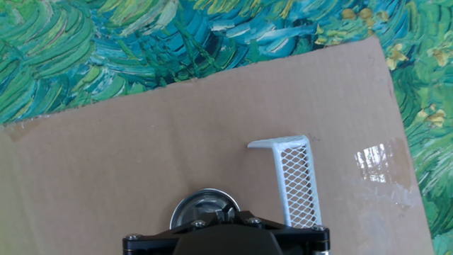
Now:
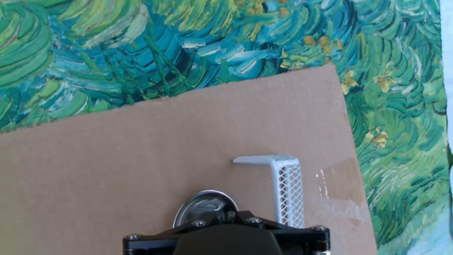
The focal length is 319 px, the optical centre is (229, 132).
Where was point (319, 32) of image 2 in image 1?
[360, 5]
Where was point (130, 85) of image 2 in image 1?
[163, 68]
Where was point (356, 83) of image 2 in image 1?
[405, 57]
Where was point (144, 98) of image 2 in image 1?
[175, 81]
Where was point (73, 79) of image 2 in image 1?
[112, 65]
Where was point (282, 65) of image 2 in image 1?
[317, 41]
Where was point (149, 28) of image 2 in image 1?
[179, 14]
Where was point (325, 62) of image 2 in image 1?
[368, 36]
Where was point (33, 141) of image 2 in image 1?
[79, 120]
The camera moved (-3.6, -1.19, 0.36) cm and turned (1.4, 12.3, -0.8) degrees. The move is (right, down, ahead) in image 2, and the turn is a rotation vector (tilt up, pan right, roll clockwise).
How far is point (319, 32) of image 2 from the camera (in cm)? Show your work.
Match in image 1: (360, 5)
Lens distortion: small
With the camera's turn undone = (360, 5) rotated by (-1.4, -12.3, 0.8) degrees = (286, 23)
Disparity in x = 286 − 319 = -33 px
Pixels from centre = 286 − 229 = 57 px
Depth = (focal length × move right − pixels from centre × move ahead) / disparity = (319 × (-3.6) − 57 × 0.36) / (-33) = (-1148.4 − 20.52) / (-33) = -1168.92 / (-33) = 35.4 cm
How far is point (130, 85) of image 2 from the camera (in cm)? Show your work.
Match in image 1: (163, 68)
Lens distortion: small
With the camera's turn undone = (163, 68) rotated by (-1.4, -12.3, 0.8) degrees = (89, 70)
Disparity in x = 89 − 130 = -41 px
Pixels from centre = 89 − 229 = -140 px
Depth = (focal length × move right − pixels from centre × move ahead) / disparity = (319 × (-3.6) − (-140) × 0.36) / (-41) = (-1148.4 − (-50.4)) / (-41) = -1098 / (-41) = 26.8 cm
